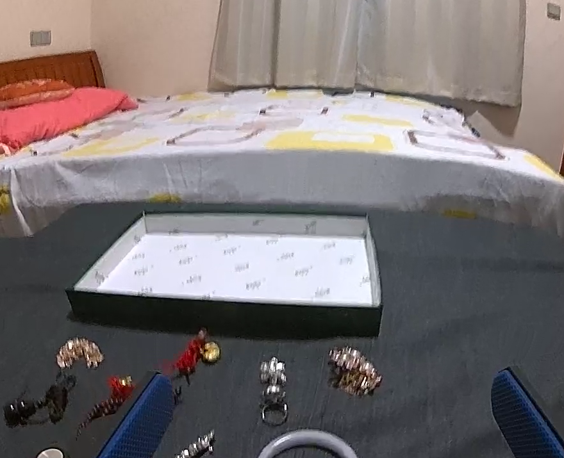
Pick the nearer of the point at 319,327 and the point at 440,93. Answer: The point at 319,327
Distance from the point at 440,93 to the point at 22,271? Answer: ~190.5 centimetres
Looking at this photo, what's the depth of the point at 22,271? Answer: ~47.6 centimetres
How far back from the lens is the point at 405,40? Answer: ~173.3 centimetres
Work out how far the point at 20,318 is from the camera's viewpoint. Answer: ~37.7 centimetres
The point at 214,152 is it farther from camera than the point at 260,8? Return a boolean. Answer: False
How far is the point at 319,327 away from the point at 260,8? Answer: ~196.6 centimetres
How far is the point at 214,152 to the point at 20,318? Answer: ~48.2 centimetres
